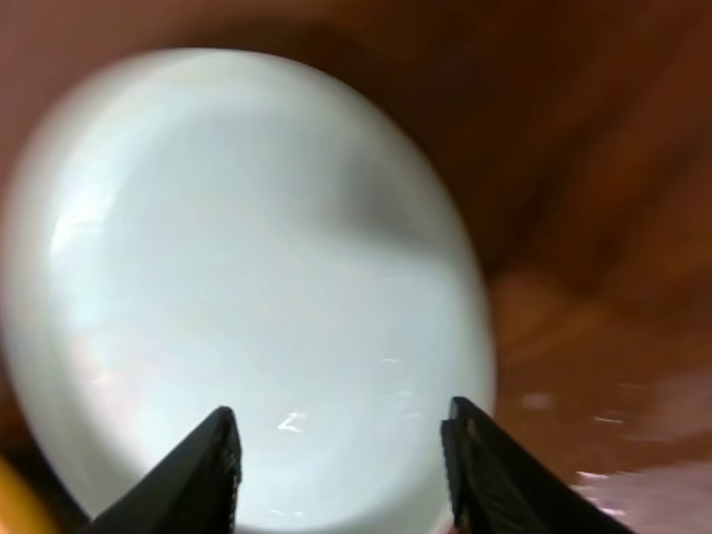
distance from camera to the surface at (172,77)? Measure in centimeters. ~16.1 centimeters.
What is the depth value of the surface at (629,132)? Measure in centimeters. ~11.9 centimeters.
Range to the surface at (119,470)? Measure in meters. ~0.193 meters.
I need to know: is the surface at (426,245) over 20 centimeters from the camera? No.
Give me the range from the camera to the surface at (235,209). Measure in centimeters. ~15.6 centimeters.
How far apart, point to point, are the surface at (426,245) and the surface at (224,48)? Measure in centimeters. ~9.6 centimeters.
